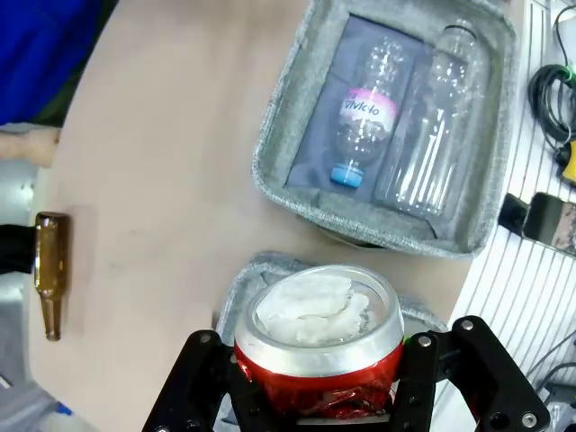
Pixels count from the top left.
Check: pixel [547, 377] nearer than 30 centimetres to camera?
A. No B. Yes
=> A. No
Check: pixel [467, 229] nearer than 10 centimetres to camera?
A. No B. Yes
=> A. No
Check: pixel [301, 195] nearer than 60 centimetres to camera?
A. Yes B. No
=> A. Yes
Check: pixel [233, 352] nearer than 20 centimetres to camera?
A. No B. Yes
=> B. Yes
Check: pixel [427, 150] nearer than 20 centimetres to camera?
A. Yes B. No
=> B. No
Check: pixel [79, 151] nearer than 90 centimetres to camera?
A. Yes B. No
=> A. Yes
